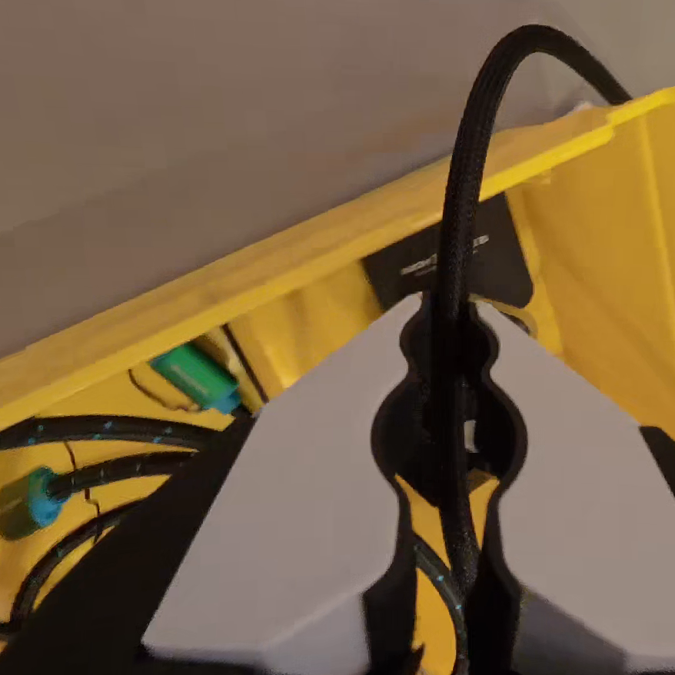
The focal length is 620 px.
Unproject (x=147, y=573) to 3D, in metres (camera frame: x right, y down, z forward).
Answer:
(-0.021, 0.028, 0.075)

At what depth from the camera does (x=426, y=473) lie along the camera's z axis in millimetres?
212

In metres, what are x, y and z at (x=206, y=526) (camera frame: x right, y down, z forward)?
(-0.015, 0.024, 0.080)

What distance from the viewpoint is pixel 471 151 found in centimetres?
12.7

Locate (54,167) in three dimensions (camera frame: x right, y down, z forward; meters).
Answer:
(-0.087, -0.053, 0.222)

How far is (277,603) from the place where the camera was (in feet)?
0.226

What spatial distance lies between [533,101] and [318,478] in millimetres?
224

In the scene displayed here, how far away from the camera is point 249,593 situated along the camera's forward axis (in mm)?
71

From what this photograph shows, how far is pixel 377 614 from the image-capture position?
69 mm

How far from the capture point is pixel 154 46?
0.716ft

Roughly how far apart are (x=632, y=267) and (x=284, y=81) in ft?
0.468

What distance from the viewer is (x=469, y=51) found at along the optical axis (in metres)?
0.243

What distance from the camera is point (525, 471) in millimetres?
81

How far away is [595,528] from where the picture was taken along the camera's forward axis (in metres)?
0.072
